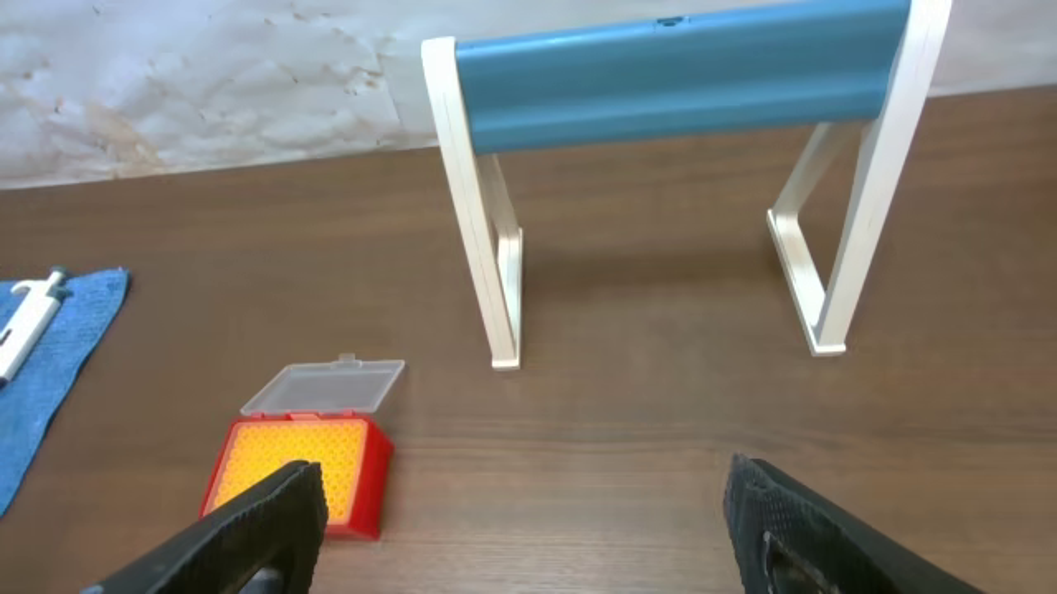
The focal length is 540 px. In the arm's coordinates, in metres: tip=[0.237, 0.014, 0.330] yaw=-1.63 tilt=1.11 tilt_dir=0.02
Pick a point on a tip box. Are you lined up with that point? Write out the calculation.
Tip box: at (294, 443)
Going straight down, the gripper lands: below the picture
Error right in the picture ≈ -0.233 m
Error up in the picture ≈ 0.115 m
Picture right, in the arm's axes = (cos(yaw), sin(yaw)) = (cos(-1.63), sin(-1.63)) = (-0.059, -0.998)
Picture up, in the arm's axes = (-sin(yaw), cos(yaw)) = (0.998, -0.059)
Move = error right * picture right + error up * picture up = -0.233 * (-0.059, -0.998) + 0.115 * (0.998, -0.059) = (0.129, 0.226) m
New position = tip + move = (0.237, 0.014) + (0.129, 0.226) = (0.366, 0.240) m
Length of the move = sqrt(0.129^2 + 0.226^2) = 0.260 m
Lined up (within 0.02 m)? 0.260 >= 0.02, so no
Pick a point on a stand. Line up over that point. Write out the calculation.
Stand: at (677, 70)
Going straight down, the gripper lands: below the picture
Error right in the picture ≈ 0.071 m
Error up in the picture ≈ 0.270 m
Picture right, in the arm's axes = (cos(yaw), sin(yaw)) = (cos(-1.63), sin(-1.63)) = (-0.059, -0.998)
Picture up, in the arm's axes = (-sin(yaw), cos(yaw)) = (0.998, -0.059)
Move = error right * picture right + error up * picture up = 0.071 * (-0.059, -0.998) + 0.270 * (0.998, -0.059) = (0.265, -0.087) m
New position = tip + move = (0.237, 0.014) + (0.265, -0.087) = (0.502, -0.073) m
Length of the move = sqrt(0.265^2 + (-0.087)^2) = 0.279 m
Lined up already (within 0.02 m)? 0.279 >= 0.02, so no
